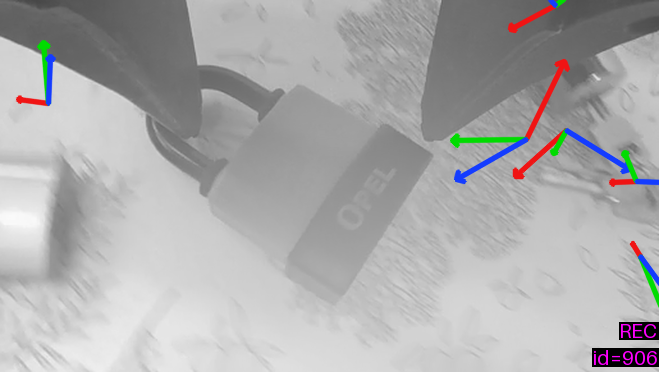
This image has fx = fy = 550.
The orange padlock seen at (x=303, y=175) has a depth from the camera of 13.3 cm.
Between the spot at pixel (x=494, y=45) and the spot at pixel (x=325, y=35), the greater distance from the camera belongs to the spot at pixel (x=325, y=35).
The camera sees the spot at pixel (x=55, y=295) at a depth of 13.3 cm.
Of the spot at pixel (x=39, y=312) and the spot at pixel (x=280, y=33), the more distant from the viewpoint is the spot at pixel (x=280, y=33).
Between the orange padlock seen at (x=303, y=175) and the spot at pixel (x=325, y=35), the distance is 6.2 cm.
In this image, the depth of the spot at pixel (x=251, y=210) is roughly 13.0 cm.
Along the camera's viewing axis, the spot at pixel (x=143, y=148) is 15.1 cm out.
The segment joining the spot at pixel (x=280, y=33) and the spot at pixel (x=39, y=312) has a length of 10.5 cm.
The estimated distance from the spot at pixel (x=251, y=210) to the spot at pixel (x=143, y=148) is 4.2 cm.
